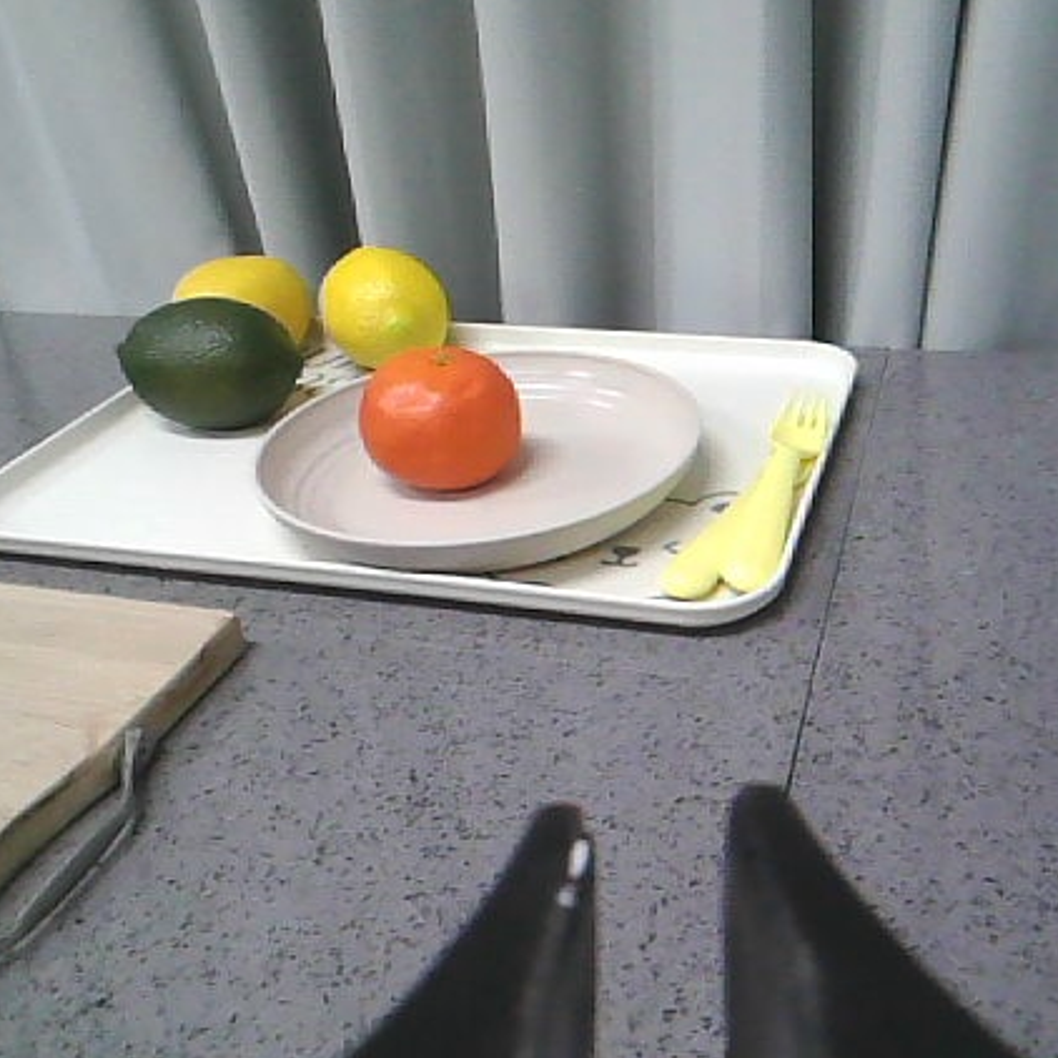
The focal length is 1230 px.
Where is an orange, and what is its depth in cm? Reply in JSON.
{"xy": [442, 414], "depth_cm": 52.1}
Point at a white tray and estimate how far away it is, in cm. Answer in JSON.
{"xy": [124, 490], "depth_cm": 58.1}
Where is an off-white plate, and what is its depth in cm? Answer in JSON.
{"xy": [610, 427], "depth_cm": 60.8}
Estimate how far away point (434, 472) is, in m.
0.531
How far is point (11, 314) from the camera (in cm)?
81.6
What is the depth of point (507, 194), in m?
0.706
